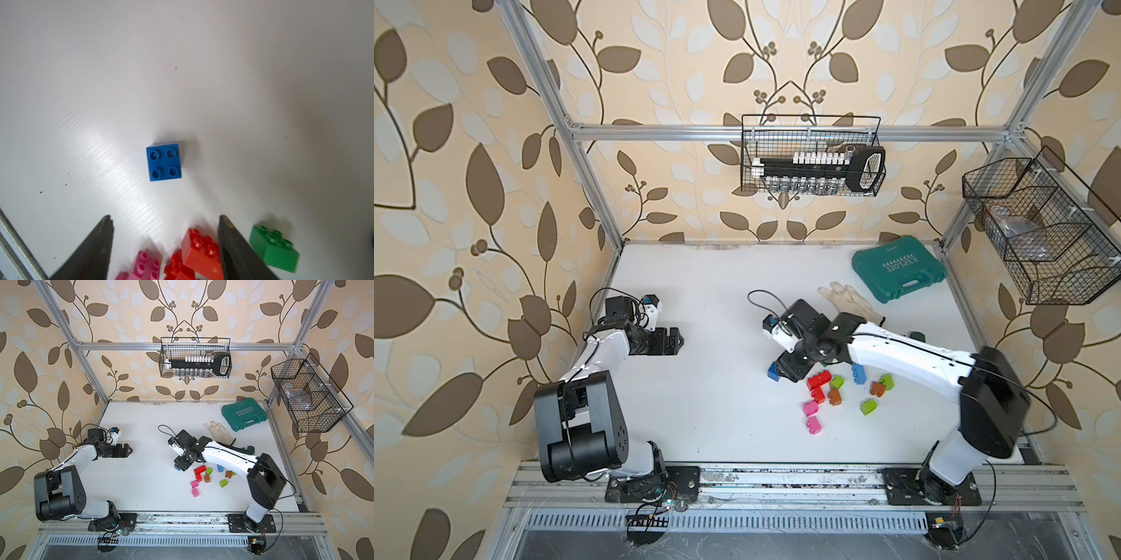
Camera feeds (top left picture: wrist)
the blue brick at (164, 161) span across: 1.3 inches
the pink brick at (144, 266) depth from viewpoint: 6.8 inches
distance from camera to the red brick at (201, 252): 6.4 inches
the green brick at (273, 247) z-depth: 6.1 inches
